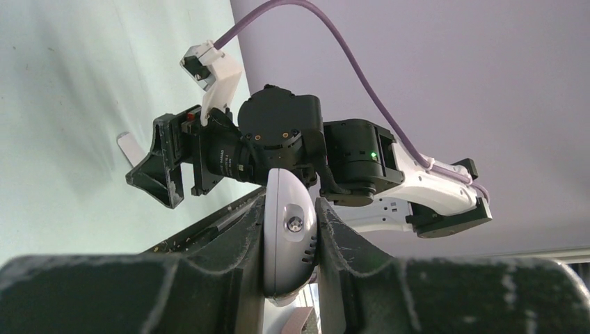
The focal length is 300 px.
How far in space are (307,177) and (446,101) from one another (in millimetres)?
612

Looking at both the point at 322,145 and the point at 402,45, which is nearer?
the point at 322,145

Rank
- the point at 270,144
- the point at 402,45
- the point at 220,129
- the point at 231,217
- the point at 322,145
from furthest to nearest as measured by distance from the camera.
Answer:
1. the point at 402,45
2. the point at 231,217
3. the point at 220,129
4. the point at 322,145
5. the point at 270,144

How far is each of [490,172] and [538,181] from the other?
10.9 centimetres

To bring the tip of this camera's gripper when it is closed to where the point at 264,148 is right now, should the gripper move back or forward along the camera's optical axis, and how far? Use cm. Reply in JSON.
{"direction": "forward", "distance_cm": 8.8}

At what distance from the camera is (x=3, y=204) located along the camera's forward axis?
24.8cm

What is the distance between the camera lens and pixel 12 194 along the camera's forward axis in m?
0.26

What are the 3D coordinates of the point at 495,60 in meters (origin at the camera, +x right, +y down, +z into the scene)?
(0.482, -0.260, 0.718)

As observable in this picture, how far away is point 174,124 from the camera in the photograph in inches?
11.10

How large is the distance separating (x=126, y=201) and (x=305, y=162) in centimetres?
24.2

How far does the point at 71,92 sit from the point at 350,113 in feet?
2.09

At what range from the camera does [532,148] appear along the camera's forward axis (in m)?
0.73

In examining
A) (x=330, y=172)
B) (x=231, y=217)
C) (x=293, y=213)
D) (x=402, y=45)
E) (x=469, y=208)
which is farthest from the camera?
(x=402, y=45)

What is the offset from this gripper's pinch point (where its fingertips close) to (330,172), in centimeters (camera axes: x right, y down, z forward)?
(3.3, -1.4, 13.3)

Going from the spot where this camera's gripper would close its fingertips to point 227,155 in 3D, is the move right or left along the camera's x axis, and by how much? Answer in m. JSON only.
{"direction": "left", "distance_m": 0.070}

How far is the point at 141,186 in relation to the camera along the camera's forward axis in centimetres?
34.0

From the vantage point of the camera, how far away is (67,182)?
0.30 m

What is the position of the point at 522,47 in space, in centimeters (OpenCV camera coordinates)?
(53.5, -28.3, 70.1)

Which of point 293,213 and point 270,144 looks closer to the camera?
point 293,213

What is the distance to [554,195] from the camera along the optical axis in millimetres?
734

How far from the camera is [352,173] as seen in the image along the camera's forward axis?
28.8cm

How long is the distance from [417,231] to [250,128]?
355 millimetres

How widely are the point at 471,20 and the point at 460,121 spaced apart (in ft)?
0.80

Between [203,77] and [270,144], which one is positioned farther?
[203,77]

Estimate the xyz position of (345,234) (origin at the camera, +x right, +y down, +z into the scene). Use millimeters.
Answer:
(16, 22, 97)

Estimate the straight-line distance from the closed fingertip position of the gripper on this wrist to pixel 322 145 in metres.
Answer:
0.11

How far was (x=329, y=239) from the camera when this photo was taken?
0.09m
